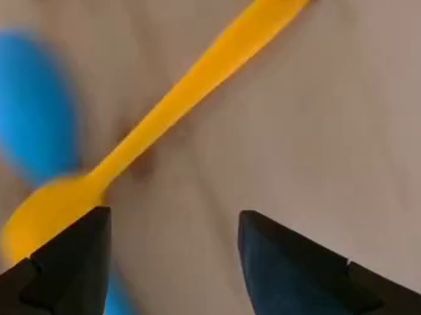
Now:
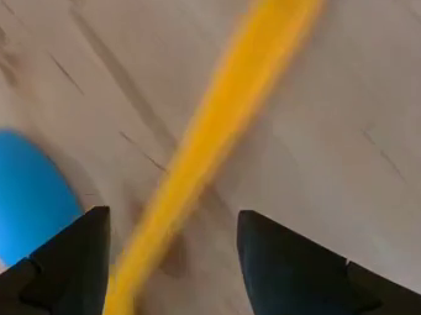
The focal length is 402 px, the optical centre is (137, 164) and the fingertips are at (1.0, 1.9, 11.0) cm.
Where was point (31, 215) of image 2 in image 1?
[34, 113]
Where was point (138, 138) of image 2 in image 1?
[141, 69]
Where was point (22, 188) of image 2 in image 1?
[30, 86]
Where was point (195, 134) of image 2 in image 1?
[182, 82]
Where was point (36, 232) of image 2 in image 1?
[35, 128]
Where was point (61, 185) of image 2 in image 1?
[64, 90]
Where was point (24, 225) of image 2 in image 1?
[25, 120]
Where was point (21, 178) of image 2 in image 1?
[31, 78]
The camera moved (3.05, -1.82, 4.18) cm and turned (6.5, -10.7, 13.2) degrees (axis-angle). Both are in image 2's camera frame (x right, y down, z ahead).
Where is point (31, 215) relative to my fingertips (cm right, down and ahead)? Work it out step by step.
Same point in image 1: (34, 113)
Lens distortion: small
Without the rotation = (34, 113) rotated by (-6.5, 10.7, -13.2) degrees = (108, 175)
Parallax in x = 108 - 31 = 77 px
Pixels from centre = 108 - 137 = -29 px
Depth = (focal length * move right - pixels from centre * move ahead) / parallax = (402 * 3.05 - (-29) * 4.18) / 77 = (1226.1 - (-121.22)) / 77 = 1347.32 / 77 = 17.5 cm
Right of the camera = (x - centre x) * depth / focal length = (31 - 137) * 17.5 / 402 = -4.6 cm
Down from the camera = (y - centre y) * depth / focal length = (215 - 164) * 17.5 / 402 = 2.2 cm
Offset = (right, down, depth) - fingertips = (-4.6, 2.2, 17.5) - (1.0, 1.9, 11.0) = (-5.6, 0.3, 6.5) cm
Between the fingers? no
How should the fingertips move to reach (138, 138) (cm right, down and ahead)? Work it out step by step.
Same point in image 1: (141, 69)
Lens distortion: small
Without the rotation = (141, 69) rotated by (-6.5, 10.7, -13.2) degrees = (199, 108)
Parallax in x = 199 - 138 = 61 px
Pixels from centre = 199 - 137 = 62 px
Depth = (focal length * move right - pixels from centre * move ahead) / parallax = (402 * 3.05 - 62 * 4.18) / 61 = (1226.1 - 259.16) / 61 = 966.94 / 61 = 15.9 cm
Right of the camera = (x - centre x) * depth / focal length = (138 - 137) * 15.9 / 402 = 0.0 cm
Down from the camera = (y - centre y) * depth / focal length = (138 - 164) * 15.9 / 402 = -1.0 cm
Offset = (right, down, depth) - fingertips = (0.0, -1.0, 15.9) - (1.0, 1.9, 11.0) = (-1.0, -2.9, 4.9) cm
Between the fingers? no
